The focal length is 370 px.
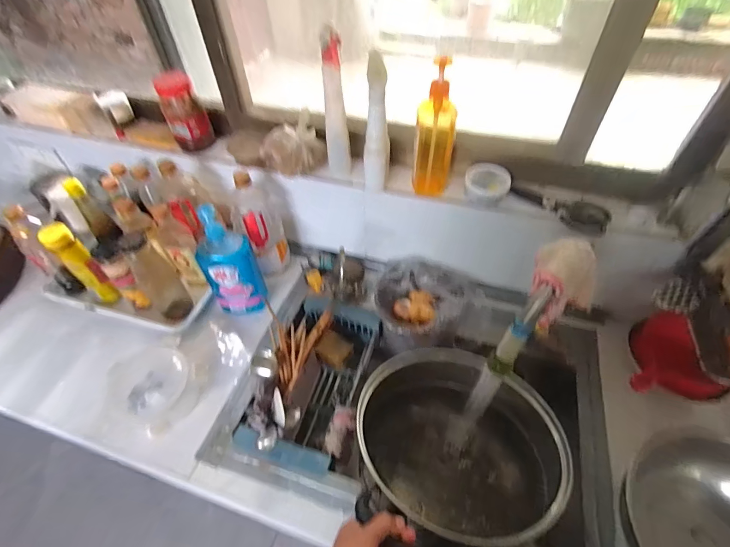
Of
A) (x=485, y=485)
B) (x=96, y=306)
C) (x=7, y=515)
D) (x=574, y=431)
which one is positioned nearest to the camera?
(x=485, y=485)

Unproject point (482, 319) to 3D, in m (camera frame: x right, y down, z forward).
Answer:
(0.278, 0.109, 0.863)

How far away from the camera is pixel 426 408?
2.332 feet

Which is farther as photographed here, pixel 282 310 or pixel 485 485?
pixel 282 310

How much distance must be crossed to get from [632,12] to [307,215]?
701mm

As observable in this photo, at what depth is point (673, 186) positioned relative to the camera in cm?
71.7

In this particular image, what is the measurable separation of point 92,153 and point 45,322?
2.153 ft

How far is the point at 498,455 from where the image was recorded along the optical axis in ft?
2.160

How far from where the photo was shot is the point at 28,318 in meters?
0.927

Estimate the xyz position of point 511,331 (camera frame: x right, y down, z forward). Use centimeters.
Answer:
(22.1, 8.7, 55.3)

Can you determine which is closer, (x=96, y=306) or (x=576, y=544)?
(x=576, y=544)

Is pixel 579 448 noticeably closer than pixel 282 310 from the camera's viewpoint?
Yes

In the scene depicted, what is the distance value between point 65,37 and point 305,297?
7.417ft

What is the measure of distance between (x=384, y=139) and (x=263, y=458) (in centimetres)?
65.8

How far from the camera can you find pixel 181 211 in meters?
0.838

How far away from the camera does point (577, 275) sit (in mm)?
513

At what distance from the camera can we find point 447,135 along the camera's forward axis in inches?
28.30

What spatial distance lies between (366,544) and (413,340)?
46.1 cm

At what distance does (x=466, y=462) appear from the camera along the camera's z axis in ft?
2.171

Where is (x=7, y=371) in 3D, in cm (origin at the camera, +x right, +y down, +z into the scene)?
(-84.1, 23.2, 86.1)

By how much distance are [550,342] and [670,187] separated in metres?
0.382

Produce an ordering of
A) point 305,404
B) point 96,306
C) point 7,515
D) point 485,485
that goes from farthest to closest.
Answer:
point 7,515 → point 96,306 → point 305,404 → point 485,485

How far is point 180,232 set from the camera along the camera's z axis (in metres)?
0.866
